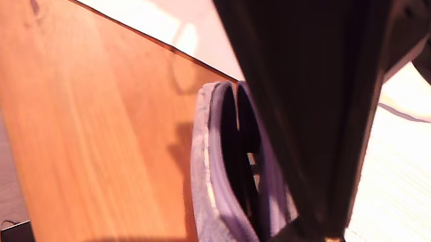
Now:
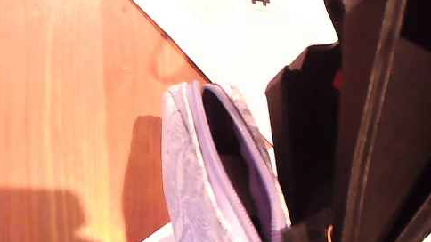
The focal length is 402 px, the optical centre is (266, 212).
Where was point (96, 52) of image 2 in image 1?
[111, 84]
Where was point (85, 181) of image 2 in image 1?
[135, 200]
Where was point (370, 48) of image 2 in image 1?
moved
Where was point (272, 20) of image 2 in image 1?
out of view
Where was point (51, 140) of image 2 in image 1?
[95, 174]
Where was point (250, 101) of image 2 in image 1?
hidden
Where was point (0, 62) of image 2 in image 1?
[35, 122]
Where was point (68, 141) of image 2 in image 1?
[110, 171]
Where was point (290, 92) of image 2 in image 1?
moved
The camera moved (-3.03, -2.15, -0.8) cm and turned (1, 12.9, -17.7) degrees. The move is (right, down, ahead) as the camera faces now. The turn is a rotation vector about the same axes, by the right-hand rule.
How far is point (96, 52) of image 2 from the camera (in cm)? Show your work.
Same point in image 1: (111, 84)
Lens distortion: small
With the camera's turn undone = (111, 84) rotated by (-1, -12.9, 17.7) degrees = (51, 18)
Shift in x = 51 − 96 = -45 px
Pixels from centre = 51 − 266 = -215 px
Depth = (focal length × move right − pixels from centre × move ahead) ÷ shift = (402 × (-3.03) − (-215) × (-0.8)) ÷ (-45) = (-1218.06 − 172) ÷ (-45) = -1390.06 ÷ (-45) = 30.9 cm
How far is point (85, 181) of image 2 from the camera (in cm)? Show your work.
Same point in image 1: (135, 200)
Lens distortion: small
With the camera's turn undone = (135, 200) rotated by (-1, -12.9, 17.7) degrees = (37, 148)
Shift in x = 37 − 85 = -48 px
Pixels from centre = 37 − 266 = -229 px
Depth = (focal length × move right − pixels from centre × move ahead) ÷ shift = (402 × (-3.03) − (-229) × (-0.8)) ÷ (-48) = (-1218.06 − 183.2) ÷ (-48) = -1401.26 ÷ (-48) = 29.2 cm
